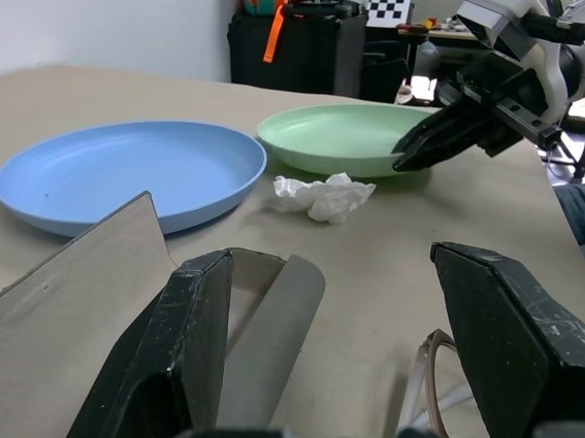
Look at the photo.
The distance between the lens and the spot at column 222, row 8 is 111 centimetres.
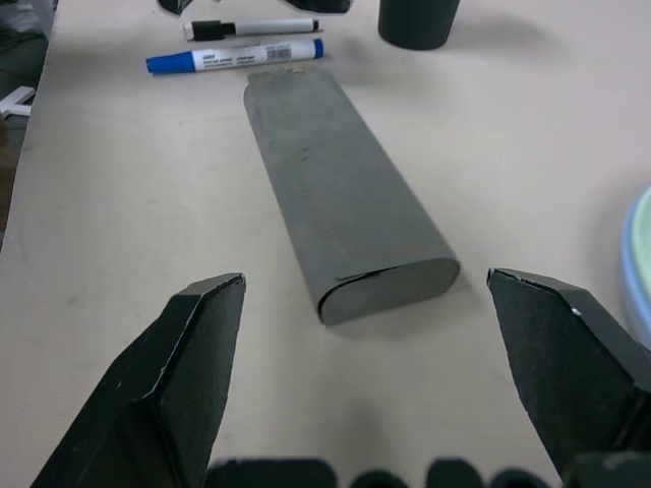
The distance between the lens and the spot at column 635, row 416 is 6 centimetres.
